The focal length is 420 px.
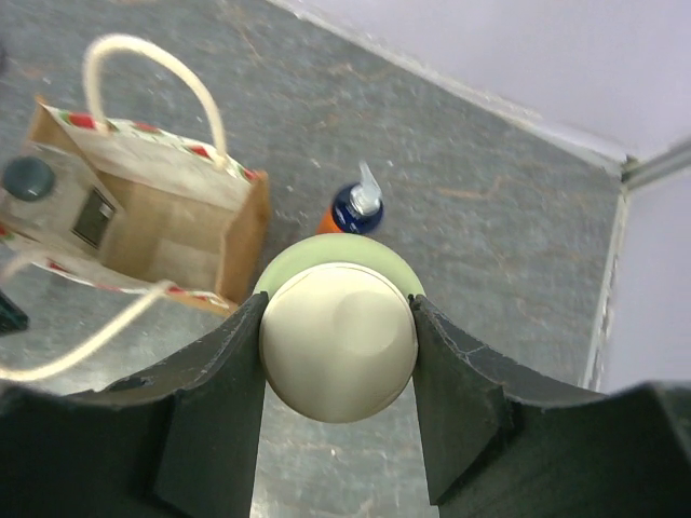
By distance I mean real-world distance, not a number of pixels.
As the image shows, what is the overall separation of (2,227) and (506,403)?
0.431 meters

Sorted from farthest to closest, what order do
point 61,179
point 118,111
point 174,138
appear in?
point 118,111 → point 174,138 → point 61,179

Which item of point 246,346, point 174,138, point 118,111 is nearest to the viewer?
point 246,346

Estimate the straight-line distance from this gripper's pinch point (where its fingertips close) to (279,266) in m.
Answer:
0.026

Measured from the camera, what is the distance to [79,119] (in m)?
0.384

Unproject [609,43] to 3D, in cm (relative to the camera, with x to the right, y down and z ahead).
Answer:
(33.6, -27.6, 53.1)

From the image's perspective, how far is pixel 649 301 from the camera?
0.598 meters

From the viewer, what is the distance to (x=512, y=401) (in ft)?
0.198

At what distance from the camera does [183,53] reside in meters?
0.576

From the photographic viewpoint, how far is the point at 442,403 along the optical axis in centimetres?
9.4

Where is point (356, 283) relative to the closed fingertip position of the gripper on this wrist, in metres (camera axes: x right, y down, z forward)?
(0.005, -0.010, -0.020)

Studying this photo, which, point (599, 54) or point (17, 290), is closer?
point (17, 290)

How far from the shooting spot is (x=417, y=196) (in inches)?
23.82

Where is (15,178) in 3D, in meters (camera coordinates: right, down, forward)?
(-0.261, -0.065, 0.330)

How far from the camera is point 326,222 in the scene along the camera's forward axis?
0.467m

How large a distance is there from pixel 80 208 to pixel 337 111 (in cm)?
36.1

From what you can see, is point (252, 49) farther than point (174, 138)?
Yes

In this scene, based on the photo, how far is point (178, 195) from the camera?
52.7cm

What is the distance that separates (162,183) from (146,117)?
0.109m

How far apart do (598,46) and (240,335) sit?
2.075ft

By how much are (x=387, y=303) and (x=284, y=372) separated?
3.7cm

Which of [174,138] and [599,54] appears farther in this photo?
[599,54]

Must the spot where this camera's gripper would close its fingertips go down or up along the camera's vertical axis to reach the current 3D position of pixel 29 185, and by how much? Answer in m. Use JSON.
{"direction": "up", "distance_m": 0.077}

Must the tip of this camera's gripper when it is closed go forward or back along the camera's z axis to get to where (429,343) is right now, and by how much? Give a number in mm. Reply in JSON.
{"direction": "back", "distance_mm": 41}

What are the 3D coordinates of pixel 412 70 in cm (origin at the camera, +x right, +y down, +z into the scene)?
(10.5, -29.4, 65.1)

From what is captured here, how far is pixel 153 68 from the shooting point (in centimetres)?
56.2

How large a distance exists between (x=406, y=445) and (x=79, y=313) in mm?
421
